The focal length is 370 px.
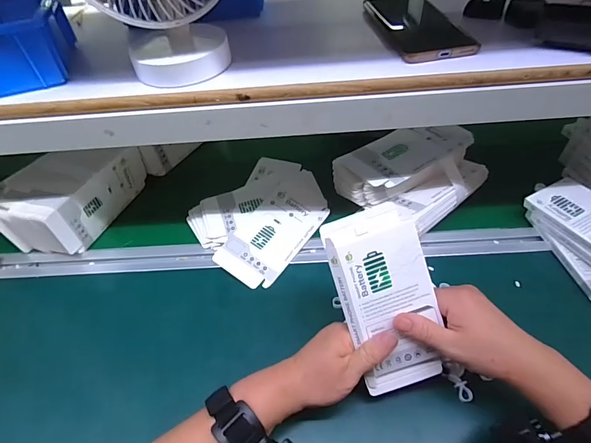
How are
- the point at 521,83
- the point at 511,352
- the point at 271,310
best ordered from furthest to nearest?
the point at 271,310
the point at 521,83
the point at 511,352

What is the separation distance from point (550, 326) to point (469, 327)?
24.3cm

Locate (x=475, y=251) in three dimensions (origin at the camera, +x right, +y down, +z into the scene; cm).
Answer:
(24.8, 4.1, 50.6)

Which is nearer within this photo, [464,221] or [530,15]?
[530,15]

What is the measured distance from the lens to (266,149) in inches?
24.46

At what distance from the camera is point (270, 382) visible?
333mm

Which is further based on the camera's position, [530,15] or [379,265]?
[530,15]

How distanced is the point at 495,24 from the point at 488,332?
346 millimetres

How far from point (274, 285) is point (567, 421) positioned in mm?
312

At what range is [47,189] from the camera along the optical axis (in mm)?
491

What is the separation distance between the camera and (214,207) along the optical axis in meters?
0.54

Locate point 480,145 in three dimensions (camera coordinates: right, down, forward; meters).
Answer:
(0.344, -0.141, 0.683)

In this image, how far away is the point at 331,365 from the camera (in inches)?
12.96

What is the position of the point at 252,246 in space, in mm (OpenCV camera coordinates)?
(-59, 34, 499)

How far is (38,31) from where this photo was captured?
345 mm

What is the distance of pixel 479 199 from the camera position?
28.04 inches

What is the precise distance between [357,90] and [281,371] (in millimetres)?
274

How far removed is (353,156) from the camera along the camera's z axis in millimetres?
510

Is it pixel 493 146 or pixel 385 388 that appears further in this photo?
pixel 493 146

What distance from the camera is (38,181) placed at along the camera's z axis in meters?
0.50

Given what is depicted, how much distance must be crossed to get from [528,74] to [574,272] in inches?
10.24

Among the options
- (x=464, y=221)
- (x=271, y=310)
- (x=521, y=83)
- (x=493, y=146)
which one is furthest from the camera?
(x=493, y=146)

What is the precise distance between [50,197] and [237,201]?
24.2 cm
